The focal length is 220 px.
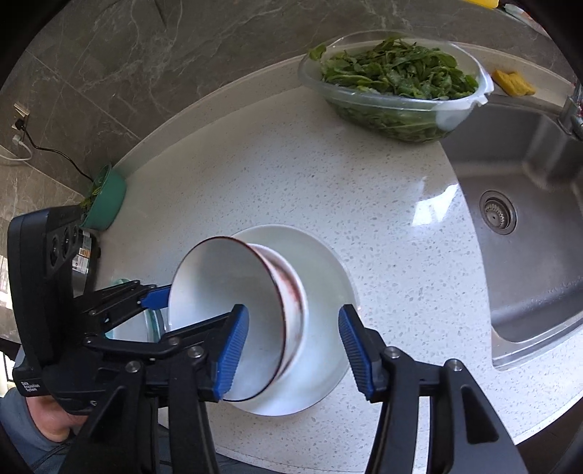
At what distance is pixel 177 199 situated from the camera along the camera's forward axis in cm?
35.1

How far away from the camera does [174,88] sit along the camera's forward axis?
0.330m

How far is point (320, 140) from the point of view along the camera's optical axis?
27.2cm

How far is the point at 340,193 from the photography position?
0.769ft

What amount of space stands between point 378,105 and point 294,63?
0.813 ft

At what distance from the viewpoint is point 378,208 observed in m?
0.212

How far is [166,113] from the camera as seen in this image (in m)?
0.382

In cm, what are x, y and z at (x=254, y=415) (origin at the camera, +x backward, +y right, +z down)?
(-18.2, -3.8, 17.3)

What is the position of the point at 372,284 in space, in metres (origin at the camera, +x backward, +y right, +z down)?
(-0.190, 0.074, 0.032)

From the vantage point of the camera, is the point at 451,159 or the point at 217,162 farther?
the point at 217,162

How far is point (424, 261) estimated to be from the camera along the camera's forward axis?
177 mm

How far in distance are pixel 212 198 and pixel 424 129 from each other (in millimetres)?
291

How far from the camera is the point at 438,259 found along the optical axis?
0.564ft

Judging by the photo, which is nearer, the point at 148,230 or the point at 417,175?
the point at 417,175

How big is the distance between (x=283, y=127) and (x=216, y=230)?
0.611 feet

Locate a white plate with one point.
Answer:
[324, 262]

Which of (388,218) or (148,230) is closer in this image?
(388,218)

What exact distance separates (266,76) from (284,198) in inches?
10.59
